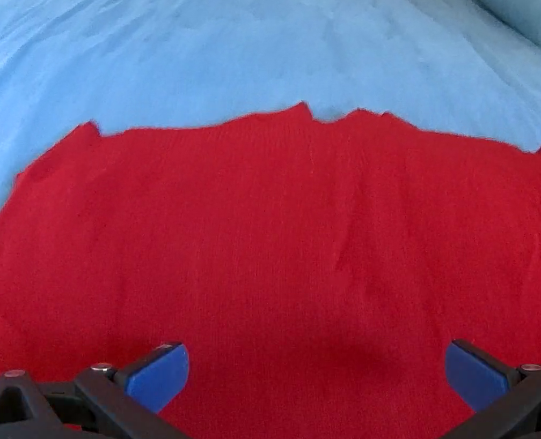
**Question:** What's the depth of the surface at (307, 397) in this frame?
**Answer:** ~14.9 centimeters

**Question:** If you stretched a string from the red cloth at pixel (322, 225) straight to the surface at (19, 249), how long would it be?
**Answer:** ~17.0 centimeters

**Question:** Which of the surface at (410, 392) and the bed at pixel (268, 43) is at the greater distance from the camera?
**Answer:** The bed at pixel (268, 43)

